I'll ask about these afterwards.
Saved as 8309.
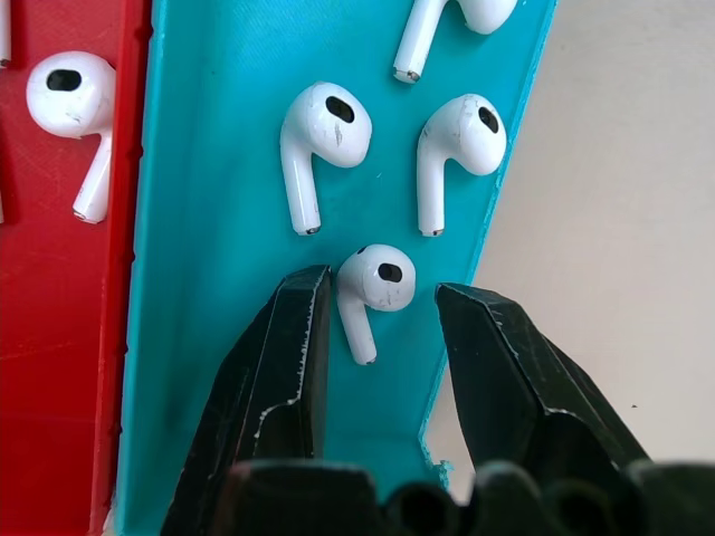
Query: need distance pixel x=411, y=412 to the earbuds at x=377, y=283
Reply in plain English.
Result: approx 1.7 inches
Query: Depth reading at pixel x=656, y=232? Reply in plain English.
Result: Depth: 4.6 inches.
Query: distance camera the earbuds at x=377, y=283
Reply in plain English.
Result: It's 3.6 inches away.
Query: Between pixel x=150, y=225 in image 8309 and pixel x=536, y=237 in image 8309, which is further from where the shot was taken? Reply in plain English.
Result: Pixel x=536, y=237 in image 8309 is the more distant one.
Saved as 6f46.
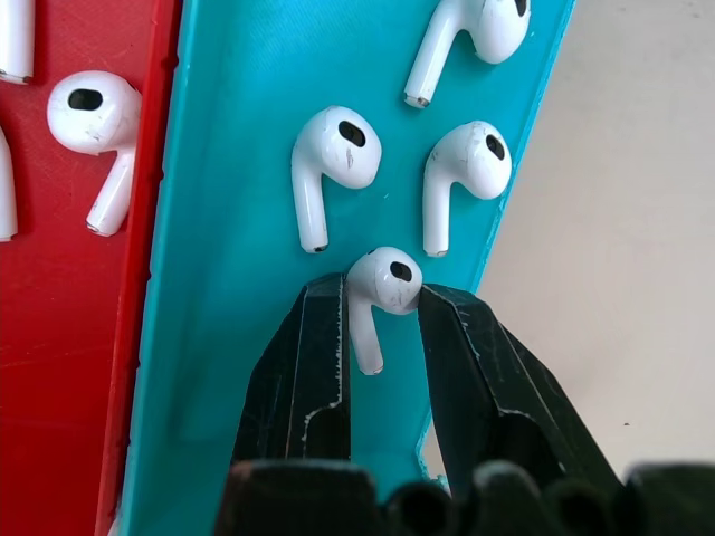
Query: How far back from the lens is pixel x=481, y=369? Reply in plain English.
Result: It's 2.6 inches away.
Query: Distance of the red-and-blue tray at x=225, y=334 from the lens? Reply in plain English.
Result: I'd say 3.9 inches.
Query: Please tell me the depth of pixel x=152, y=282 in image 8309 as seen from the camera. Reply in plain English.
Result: I'd estimate 2.7 inches.
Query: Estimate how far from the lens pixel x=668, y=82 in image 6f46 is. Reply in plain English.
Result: 4.2 inches or so.
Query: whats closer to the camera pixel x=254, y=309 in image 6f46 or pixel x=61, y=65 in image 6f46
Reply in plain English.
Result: Pixel x=61, y=65 in image 6f46 is closer.
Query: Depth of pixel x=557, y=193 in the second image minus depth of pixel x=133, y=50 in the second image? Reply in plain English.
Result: Roughly 1.1 inches farther from the camera.
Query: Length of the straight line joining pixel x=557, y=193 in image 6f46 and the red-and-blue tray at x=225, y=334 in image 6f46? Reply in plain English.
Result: Somewhere around 3.4 inches.
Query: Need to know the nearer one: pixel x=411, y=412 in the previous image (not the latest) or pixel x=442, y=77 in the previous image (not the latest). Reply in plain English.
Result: Pixel x=442, y=77 in the previous image (not the latest) sits closer.
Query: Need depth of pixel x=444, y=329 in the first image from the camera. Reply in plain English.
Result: Pixel x=444, y=329 in the first image sits about 4.0 inches away.
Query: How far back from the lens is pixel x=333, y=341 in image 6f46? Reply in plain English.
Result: Roughly 2.7 inches from the viewpoint.
